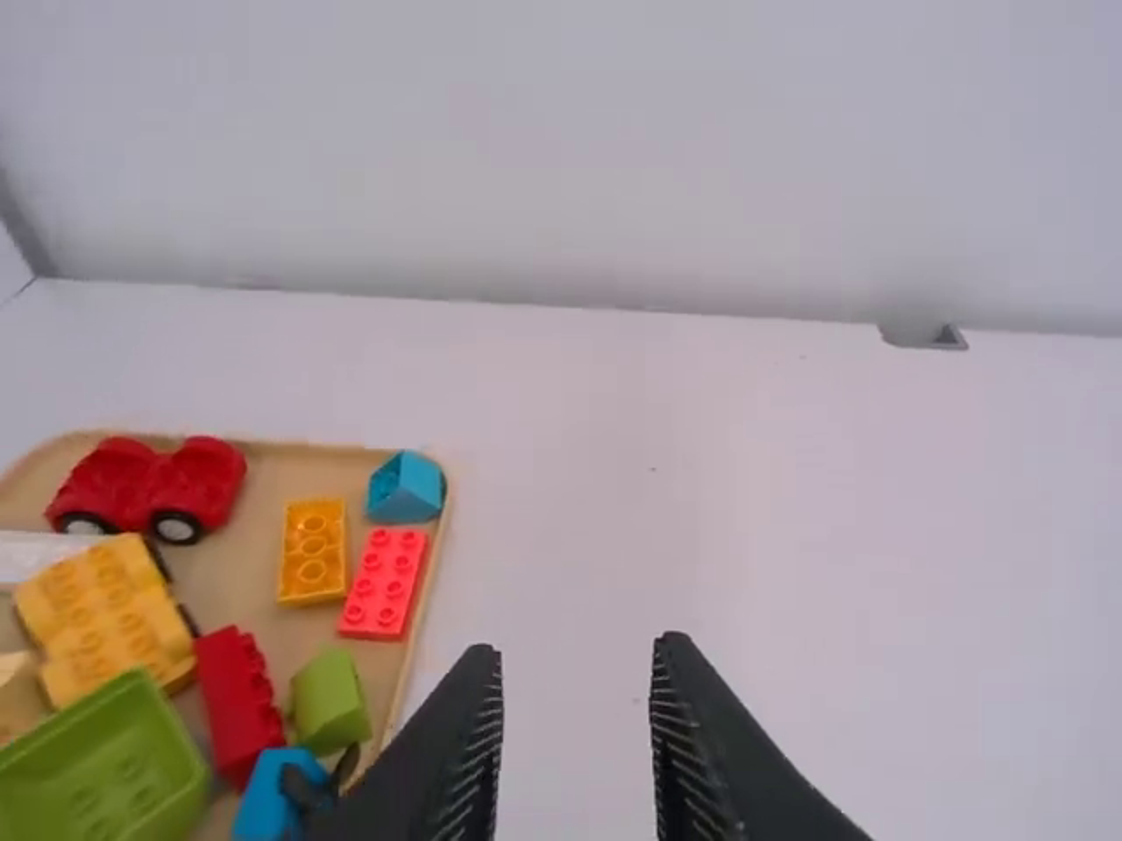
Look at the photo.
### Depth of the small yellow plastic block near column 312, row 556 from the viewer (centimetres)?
35.2 cm

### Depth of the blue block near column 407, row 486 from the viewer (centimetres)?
38.0 cm

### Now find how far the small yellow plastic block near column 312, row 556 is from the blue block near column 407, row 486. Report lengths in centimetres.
6.1 cm

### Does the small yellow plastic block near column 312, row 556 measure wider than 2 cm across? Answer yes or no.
yes

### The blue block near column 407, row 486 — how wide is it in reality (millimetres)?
43 mm

